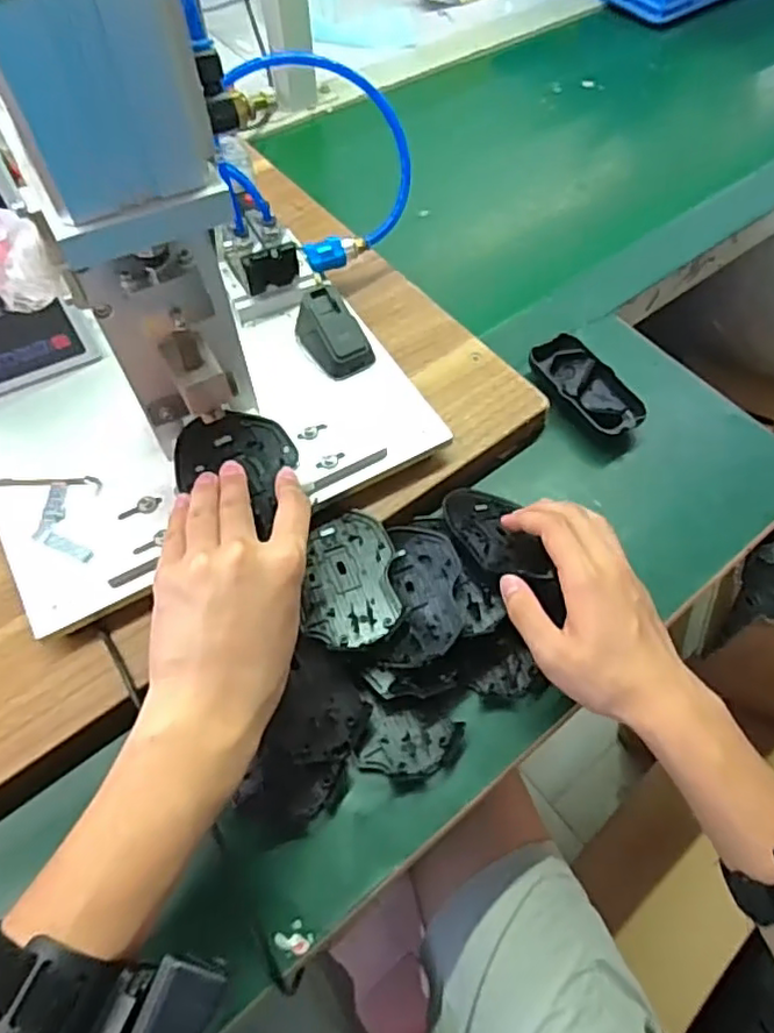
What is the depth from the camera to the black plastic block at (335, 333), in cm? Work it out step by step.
Edge pixels: (303, 295), (359, 373)
Physical size across the view ≈ 7.4 cm
Size in the image = √((359 - 303)² + (373 - 295)²) = 96 px
Focal length ≈ 700 px
Distance from the camera = focal length · physical size / size in the image = 700 · 7.4 / 96 = 54.0 cm
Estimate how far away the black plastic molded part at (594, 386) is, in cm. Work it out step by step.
Edge pixels: (537, 345), (634, 430)
Physical size across the view ≈ 11.1 cm
Size in the image = √((634 - 537)² + (430 - 345)²) = 129 px
Distance from the camera = focal length · physical size / size in the image = 700 · 11.1 / 129 = 60.2 cm
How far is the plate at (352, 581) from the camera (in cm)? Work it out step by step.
Edge pixels: (352, 511), (352, 651)
Physical size across the view ≈ 9.5 cm
Size in the image = 651 - 511 = 140 px
Distance from the camera = focal length · physical size / size in the image = 700 · 9.5 / 140 = 47.5 cm
